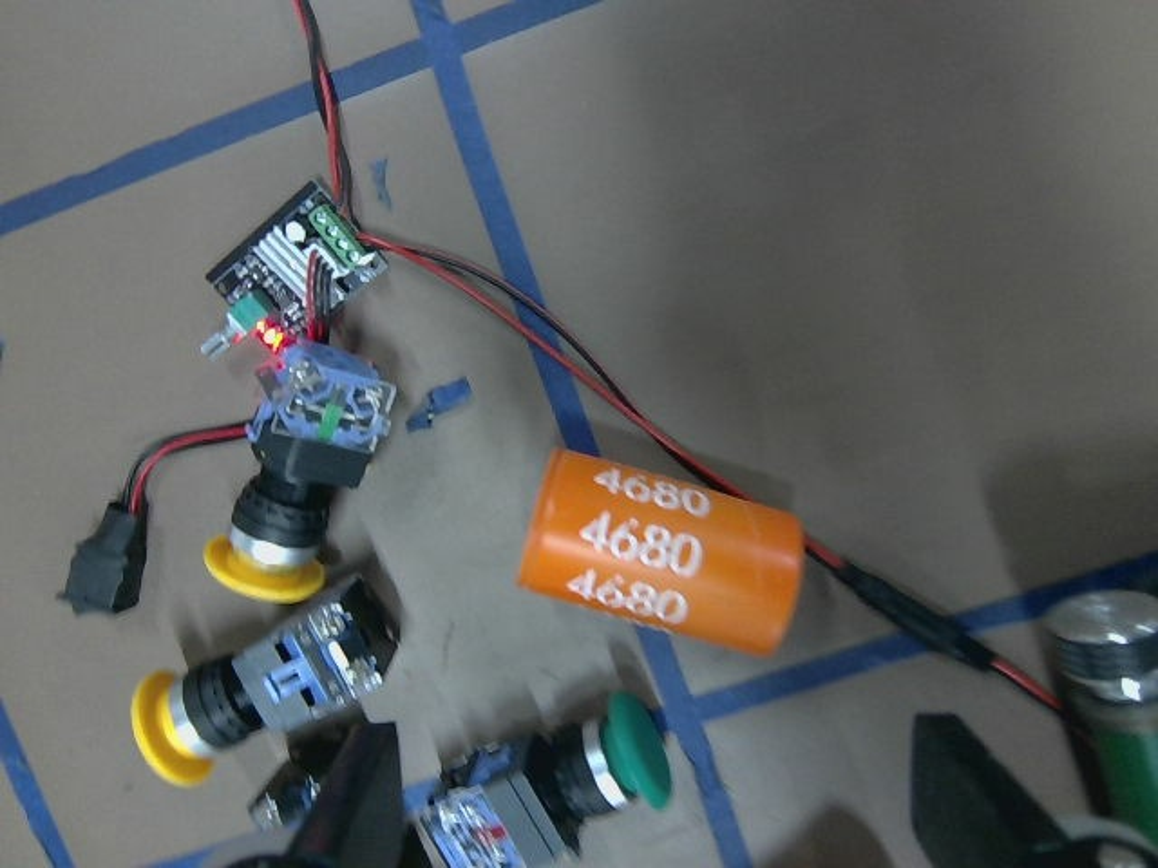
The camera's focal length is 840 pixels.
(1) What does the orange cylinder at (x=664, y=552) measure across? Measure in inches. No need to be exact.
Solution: roughly 2 inches
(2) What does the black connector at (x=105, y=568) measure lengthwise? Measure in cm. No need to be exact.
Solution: roughly 4 centimetres
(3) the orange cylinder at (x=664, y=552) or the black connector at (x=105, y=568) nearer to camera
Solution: the orange cylinder
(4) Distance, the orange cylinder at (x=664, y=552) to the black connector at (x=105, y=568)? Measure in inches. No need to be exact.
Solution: roughly 8 inches
